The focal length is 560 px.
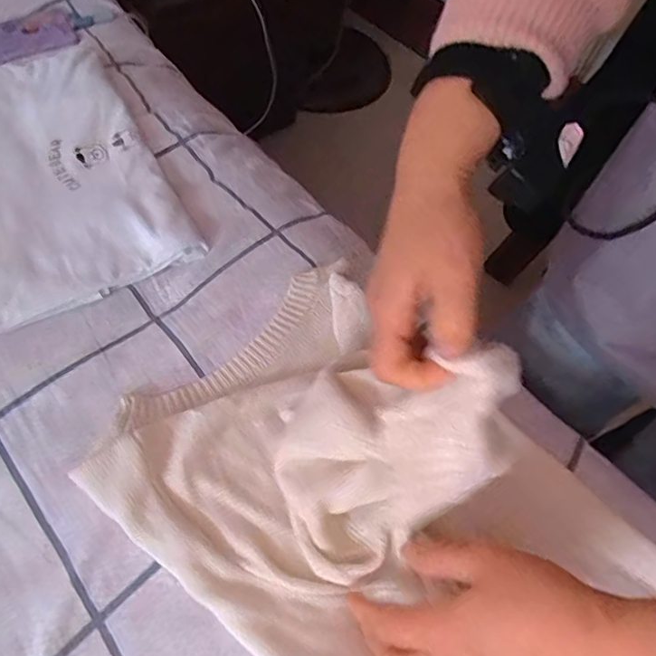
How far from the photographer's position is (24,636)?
12.56 inches

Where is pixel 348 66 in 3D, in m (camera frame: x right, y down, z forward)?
(0.051, -0.688, 1.460)

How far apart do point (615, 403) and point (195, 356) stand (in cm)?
43.0

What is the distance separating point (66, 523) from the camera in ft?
1.165

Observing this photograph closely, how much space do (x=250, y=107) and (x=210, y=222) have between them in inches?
24.53

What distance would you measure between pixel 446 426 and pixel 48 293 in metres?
0.318

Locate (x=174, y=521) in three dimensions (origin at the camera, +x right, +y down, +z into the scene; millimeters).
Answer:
(-99, 123, 351)

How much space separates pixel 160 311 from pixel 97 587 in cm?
21.2

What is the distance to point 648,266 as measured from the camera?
482mm

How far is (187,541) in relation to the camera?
34.6cm

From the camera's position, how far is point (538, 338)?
22.93 inches

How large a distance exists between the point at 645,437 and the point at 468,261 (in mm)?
415

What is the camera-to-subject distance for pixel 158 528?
13.64 inches

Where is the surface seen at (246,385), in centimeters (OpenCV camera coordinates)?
(-6.3, 4.4, 42.2)

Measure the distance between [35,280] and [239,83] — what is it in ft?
2.307

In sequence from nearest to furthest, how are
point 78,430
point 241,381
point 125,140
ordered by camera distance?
1. point 78,430
2. point 241,381
3. point 125,140

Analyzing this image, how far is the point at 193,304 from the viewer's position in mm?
461

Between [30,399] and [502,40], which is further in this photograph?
[30,399]

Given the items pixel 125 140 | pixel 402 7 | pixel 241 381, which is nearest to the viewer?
pixel 241 381

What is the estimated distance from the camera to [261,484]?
0.380m

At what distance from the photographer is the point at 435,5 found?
3.923 feet

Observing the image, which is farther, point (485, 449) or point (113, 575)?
point (113, 575)
